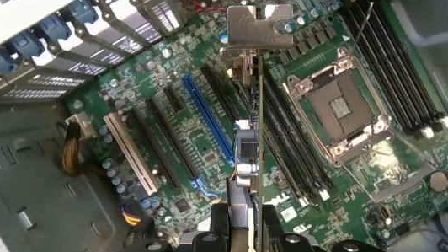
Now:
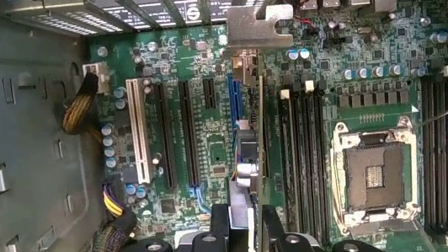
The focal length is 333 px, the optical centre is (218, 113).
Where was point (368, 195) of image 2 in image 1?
[342, 124]
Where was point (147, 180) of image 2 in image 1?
[155, 190]
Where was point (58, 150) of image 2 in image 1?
[70, 191]
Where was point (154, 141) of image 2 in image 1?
[148, 156]
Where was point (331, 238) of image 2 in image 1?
[328, 175]
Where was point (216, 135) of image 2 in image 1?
[194, 130]
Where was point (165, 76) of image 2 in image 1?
[134, 101]
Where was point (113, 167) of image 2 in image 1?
[124, 191]
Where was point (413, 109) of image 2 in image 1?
[345, 38]
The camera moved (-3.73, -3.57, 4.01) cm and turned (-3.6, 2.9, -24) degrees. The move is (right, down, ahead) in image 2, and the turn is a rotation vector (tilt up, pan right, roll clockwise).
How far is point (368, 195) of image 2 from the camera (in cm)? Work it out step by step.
Same point in image 1: (342, 124)
Lens distortion: small
With the camera's turn undone = (342, 124) rotated by (3.6, -2.9, 24) degrees = (313, 149)
Parallax in x = 313 - 368 = -55 px
Pixels from centre = 313 - 218 = 95 px
Depth = (focal length * move right - pixels from centre * move ahead) / parallax = (333 * (-3.73) - 95 * 4.01) / (-55) = (-1242.09 - 380.95) / (-55) = -1623.04 / (-55) = 29.5 cm
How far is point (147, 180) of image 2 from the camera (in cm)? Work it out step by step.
Same point in image 1: (155, 190)
Lens distortion: small
With the camera's turn undone = (155, 190) rotated by (3.6, -2.9, 24) degrees = (117, 134)
Parallax in y = 134 - 180 = -46 px
Pixels from centre = 134 - 113 = 21 px
Depth = (focal length * move down - pixels from centre * move ahead) / parallax = (333 * (-3.57) - 21 * 4.01) / (-46) = (-1188.81 - 84.21) / (-46) = -1273.02 / (-46) = 27.7 cm
